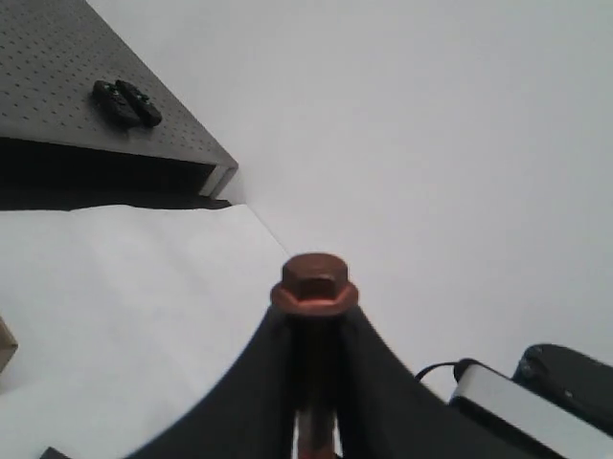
### hey which is further back, the spot at [168, 118] or the copper bolt at [315, 284]
Format: JSON
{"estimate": "spot at [168, 118]"}

### How far away from the viewer does the spot at [341, 78] sit (cm)? Format: JSON
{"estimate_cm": 79.9}

### Which sits closer to the camera, the spot at [355, 102] or the spot at [100, 445], in this frame? Format: JSON
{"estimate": "spot at [100, 445]"}

### Could you estimate how much farther the spot at [123, 35] is from the camera than the spot at [311, 336] (cm)? Format: JSON
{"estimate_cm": 94.4}

### From the camera, how far is the spot at [212, 215] (cm)? Format: JSON
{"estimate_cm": 79.2}

### How far apart, point to point, are the spot at [123, 35] and the copper bolt at [315, 284] (cm)? Format: JSON
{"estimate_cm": 110.1}

